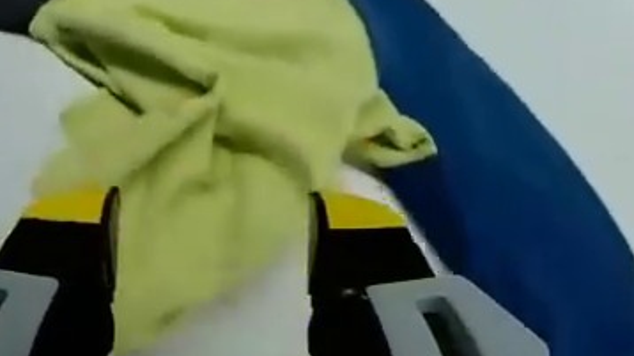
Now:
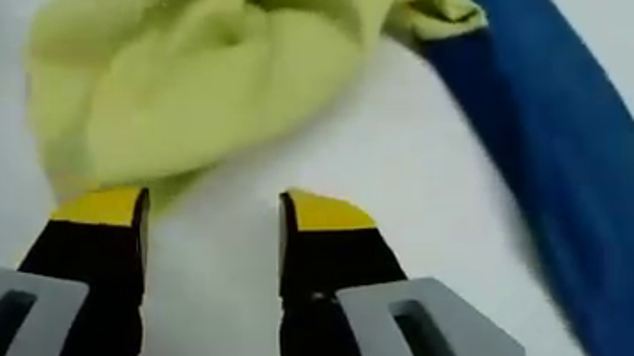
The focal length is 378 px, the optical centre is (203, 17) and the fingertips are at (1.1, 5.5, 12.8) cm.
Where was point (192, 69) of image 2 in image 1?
[171, 224]
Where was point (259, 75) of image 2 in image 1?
[230, 222]
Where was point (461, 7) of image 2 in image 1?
[413, 136]
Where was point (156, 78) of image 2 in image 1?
[143, 239]
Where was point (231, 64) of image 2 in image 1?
[204, 215]
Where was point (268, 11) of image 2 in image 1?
[233, 154]
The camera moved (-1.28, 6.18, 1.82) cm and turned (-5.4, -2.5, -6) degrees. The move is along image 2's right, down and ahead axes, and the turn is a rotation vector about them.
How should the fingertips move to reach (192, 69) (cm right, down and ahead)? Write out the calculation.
In image 1: (171, 224)
Lens distortion: too large to triangulate
Depth ≈ 15.0 cm
Right of the camera = (x − centre x) × depth / focal length = (192 − 203) × 15.0 / 378 = -0.4 cm
Down from the camera = (y − centre y) × depth / focal length = (69 − 17) × 15.0 / 378 = 2.1 cm
From the fingertips = (right, down, depth) − fingertips = (-0.4, 2.1, 15.0) − (1.1, 5.5, 12.8) = (-1.5, -3.4, 2.2) cm
If I closed now, would that point be between the fingertips? no
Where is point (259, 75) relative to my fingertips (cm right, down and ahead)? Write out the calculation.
In image 1: (230, 222)
Lens distortion: too large to triangulate
Depth ≈ 14.2 cm
Right of the camera = (x − centre x) × depth / focal length = (259 − 203) × 14.2 / 378 = 2.1 cm
Down from the camera = (y − centre y) × depth / focal length = (75 − 17) × 14.2 / 378 = 2.2 cm
From the fingertips = (right, down, depth) − fingertips = (2.1, 2.2, 14.2) − (1.1, 5.5, 12.8) = (1.0, -3.3, 1.4) cm
If I closed now, would that point be between the fingertips? no
